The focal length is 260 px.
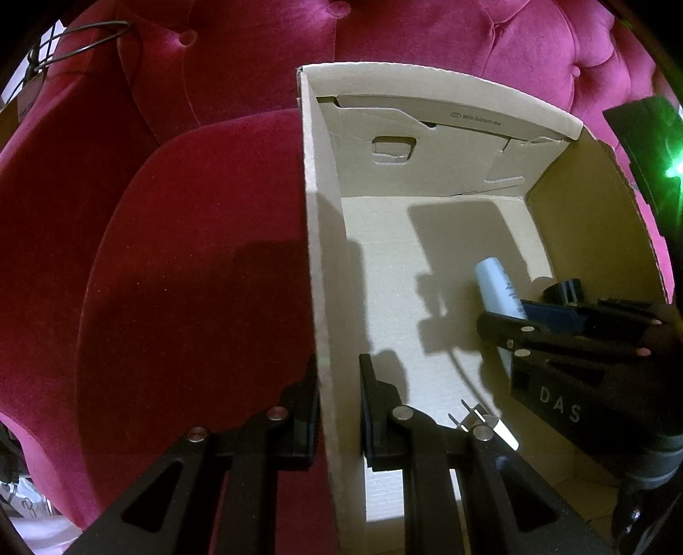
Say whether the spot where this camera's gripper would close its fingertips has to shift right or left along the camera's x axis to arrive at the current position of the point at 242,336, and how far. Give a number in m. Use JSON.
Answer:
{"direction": "left", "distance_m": 0.065}

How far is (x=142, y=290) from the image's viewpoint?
0.19 meters

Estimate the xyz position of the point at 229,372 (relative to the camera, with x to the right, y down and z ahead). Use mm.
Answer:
(-73, 54, 163)

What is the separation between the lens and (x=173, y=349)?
6.64 inches

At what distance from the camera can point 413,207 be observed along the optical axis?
20.3 cm

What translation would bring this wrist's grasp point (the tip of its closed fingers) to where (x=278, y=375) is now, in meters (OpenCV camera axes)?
(-0.037, 0.019, 0.032)

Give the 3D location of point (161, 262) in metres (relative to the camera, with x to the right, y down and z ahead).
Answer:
(-0.155, -0.028, 0.196)

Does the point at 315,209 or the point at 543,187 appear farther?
the point at 543,187

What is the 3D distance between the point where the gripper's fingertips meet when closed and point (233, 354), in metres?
0.08

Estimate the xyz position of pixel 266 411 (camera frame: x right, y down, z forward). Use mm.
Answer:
(-23, 38, 77)

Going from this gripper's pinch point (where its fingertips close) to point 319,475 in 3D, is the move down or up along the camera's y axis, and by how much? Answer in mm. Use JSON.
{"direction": "down", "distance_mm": 82}

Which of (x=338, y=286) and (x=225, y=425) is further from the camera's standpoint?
(x=225, y=425)

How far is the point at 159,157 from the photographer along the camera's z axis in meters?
0.26

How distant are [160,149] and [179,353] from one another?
0.30 m

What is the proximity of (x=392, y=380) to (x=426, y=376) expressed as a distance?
0.94 inches

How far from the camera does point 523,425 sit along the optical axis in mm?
146

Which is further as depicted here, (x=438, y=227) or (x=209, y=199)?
(x=209, y=199)

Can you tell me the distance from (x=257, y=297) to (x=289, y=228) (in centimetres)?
6.2

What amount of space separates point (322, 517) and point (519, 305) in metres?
0.19

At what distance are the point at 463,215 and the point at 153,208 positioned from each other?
0.31 meters

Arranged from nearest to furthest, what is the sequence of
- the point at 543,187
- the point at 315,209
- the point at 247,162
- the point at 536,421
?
the point at 315,209, the point at 536,421, the point at 543,187, the point at 247,162

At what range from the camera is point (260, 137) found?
25.3 centimetres

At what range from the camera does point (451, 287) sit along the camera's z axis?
0.595 ft

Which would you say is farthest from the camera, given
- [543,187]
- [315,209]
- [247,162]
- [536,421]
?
[247,162]

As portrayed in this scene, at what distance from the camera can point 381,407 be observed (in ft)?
0.28

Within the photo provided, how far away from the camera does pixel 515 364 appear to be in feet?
0.27

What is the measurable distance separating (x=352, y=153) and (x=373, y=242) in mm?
68
